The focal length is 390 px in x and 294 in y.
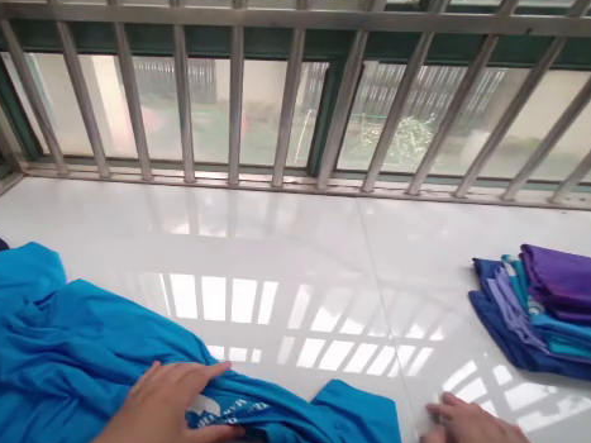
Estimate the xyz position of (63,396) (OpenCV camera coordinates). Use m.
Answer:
(-0.265, 0.265, 0.405)

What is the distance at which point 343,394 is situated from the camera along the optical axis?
47.7 cm

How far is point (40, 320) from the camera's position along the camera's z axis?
47.2 centimetres

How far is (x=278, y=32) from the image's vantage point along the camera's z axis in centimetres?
68.4

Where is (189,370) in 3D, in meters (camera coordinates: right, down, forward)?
(-0.118, 0.219, 0.416)

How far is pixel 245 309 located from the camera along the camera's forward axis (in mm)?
1376

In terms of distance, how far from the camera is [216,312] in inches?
55.07

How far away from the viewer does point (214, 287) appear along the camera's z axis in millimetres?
1273

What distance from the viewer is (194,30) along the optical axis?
65.2 cm

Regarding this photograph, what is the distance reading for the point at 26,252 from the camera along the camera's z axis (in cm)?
60.3

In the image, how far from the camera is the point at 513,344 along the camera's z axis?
0.573m
